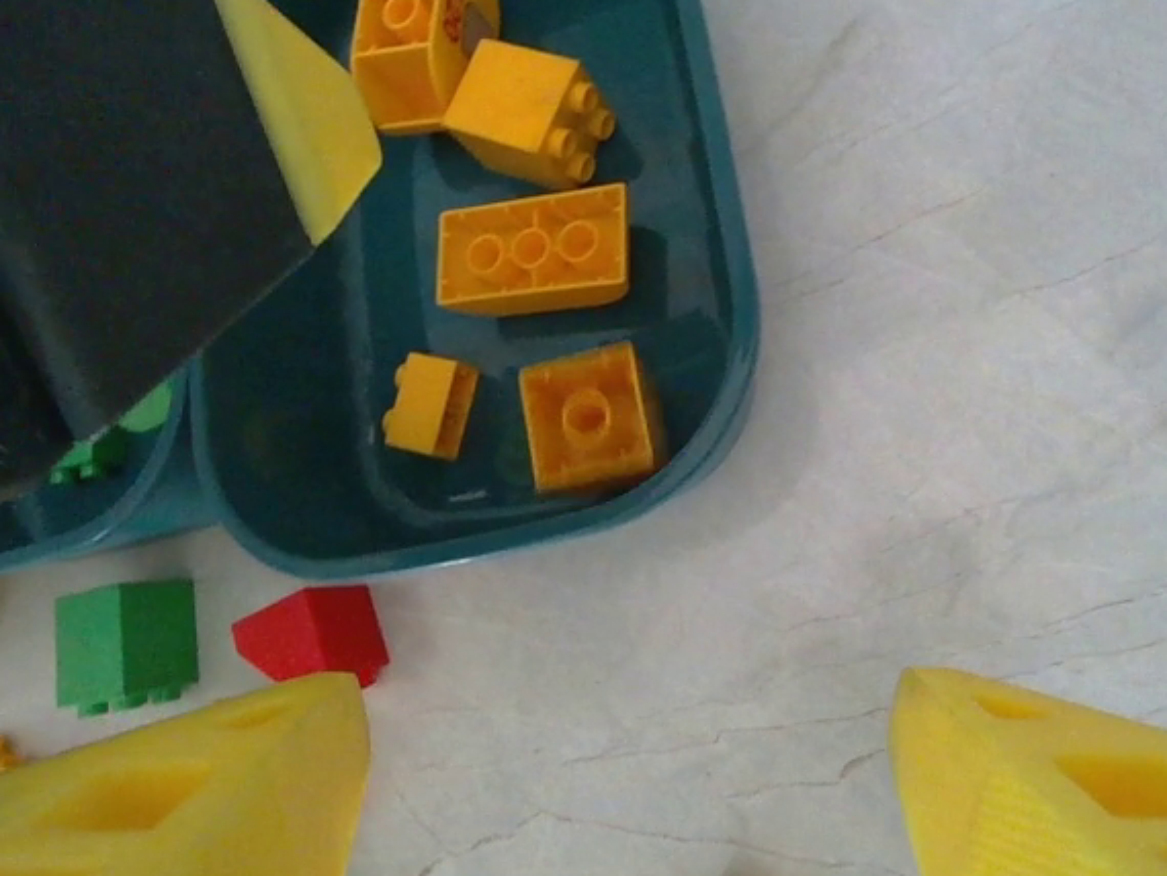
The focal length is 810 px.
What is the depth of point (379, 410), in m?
0.282
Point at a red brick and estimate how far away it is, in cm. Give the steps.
Location: (310, 631)
Edge pixels: (234, 636), (383, 636)
Size in pixels = 383 - 234 = 149 px
True size ≈ 4.6 cm
Distance = focal length * true size / size in pixels = 810 * 4.6 / 149 = 25.0 cm
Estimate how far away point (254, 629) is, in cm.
25.3
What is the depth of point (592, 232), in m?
0.245
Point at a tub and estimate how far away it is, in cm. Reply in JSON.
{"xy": [715, 324], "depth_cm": 24.8}
